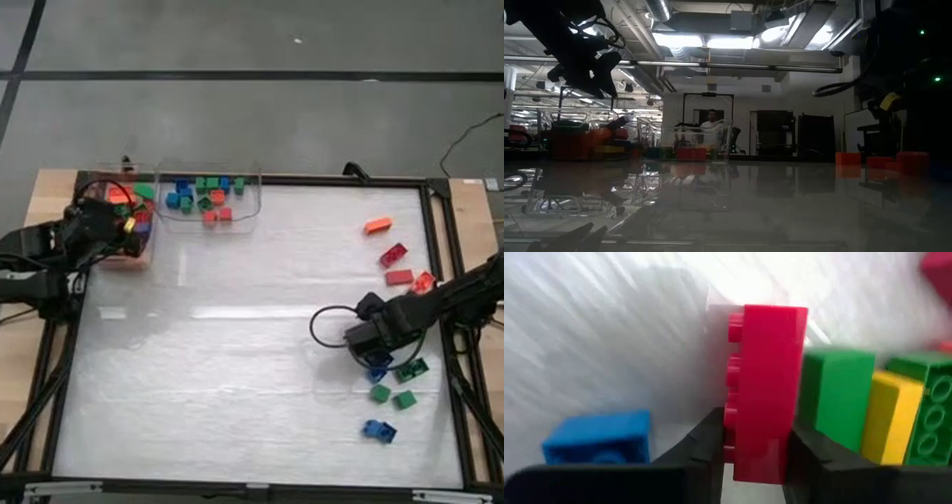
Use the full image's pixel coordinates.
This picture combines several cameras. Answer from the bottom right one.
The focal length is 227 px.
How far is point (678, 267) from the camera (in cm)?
8.9
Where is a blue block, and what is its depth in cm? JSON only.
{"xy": [598, 435], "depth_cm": 8.0}
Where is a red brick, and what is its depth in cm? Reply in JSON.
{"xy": [766, 378], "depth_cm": 7.6}
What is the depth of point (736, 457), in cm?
8.3
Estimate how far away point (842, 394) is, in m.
0.105
